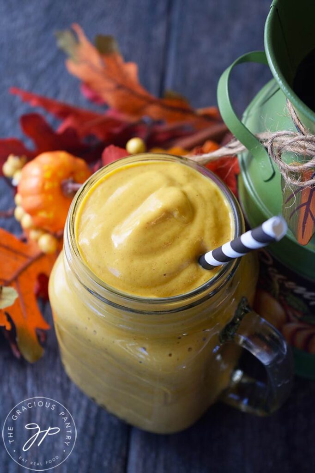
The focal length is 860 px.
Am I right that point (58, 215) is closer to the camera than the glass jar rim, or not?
No.
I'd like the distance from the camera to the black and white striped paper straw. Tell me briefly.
12.0in, roughly.
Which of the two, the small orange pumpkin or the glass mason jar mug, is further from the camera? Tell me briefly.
The small orange pumpkin sits farther back.
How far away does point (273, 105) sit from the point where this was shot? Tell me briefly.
About 14.1in.
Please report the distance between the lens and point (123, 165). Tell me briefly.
It's 14.3in away.
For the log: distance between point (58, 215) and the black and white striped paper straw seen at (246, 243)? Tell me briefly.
It's about 5.4in.
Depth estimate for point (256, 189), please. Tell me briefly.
Its depth is about 14.5in.
